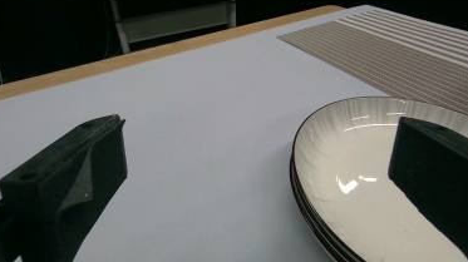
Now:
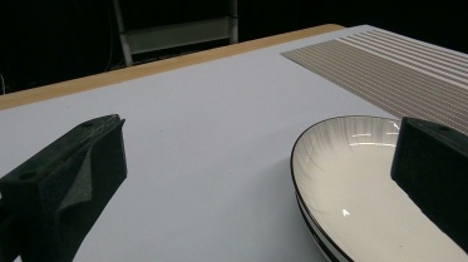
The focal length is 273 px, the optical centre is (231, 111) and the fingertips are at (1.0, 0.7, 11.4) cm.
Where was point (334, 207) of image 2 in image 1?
[337, 194]
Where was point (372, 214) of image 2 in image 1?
[376, 200]
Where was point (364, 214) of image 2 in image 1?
[368, 200]
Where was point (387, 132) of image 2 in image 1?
[392, 112]
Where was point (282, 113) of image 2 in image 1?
[282, 98]
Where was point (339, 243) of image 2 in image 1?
[342, 232]
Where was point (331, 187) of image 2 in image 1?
[335, 173]
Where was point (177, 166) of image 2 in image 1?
[174, 156]
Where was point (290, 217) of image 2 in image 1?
[287, 207]
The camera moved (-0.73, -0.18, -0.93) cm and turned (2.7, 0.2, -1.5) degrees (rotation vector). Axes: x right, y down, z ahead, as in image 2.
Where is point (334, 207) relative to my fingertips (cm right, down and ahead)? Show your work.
Match in image 1: (337, 194)
Lens distortion: small
Corrected for the turn = (337, 194) rotated by (-2.7, -0.2, 1.5) degrees = (335, 211)
Disparity in y = 211 - 207 = 4 px, too small to triangulate
Depth by eye ~ 22.5 cm
Right of the camera = (x - centre x) * depth / focal length = (334 - 231) * 22.5 / 273 = 8.5 cm
Down from the camera = (y - centre y) * depth / focal length = (207 - 111) * 22.5 / 273 = 7.9 cm
Offset = (right, down, depth) - fingertips = (8.5, 7.9, 22.5) - (1.0, 0.7, 11.4) = (7.5, 7.2, 11.1) cm
Would the fingertips close on that exact spot? no
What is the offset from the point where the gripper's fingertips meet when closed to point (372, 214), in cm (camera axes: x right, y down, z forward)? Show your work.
Match in image 1: (376, 200)
Lens distortion: small
Corrected for the turn = (376, 200) rotated by (-2.7, -0.2, 1.5) degrees = (375, 218)
Disparity in y = 218 - 214 = 4 px, too small to triangulate
Depth by eye ~ 22.1 cm
Right of the camera = (x - centre x) * depth / focal length = (372 - 231) * 22.1 / 273 = 11.4 cm
Down from the camera = (y - centre y) * depth / focal length = (214 - 111) * 22.1 / 273 = 8.3 cm
Offset = (right, down, depth) - fingertips = (11.4, 8.3, 22.1) - (1.0, 0.7, 11.4) = (10.4, 7.6, 10.7) cm
Would the fingertips close on that exact spot? no
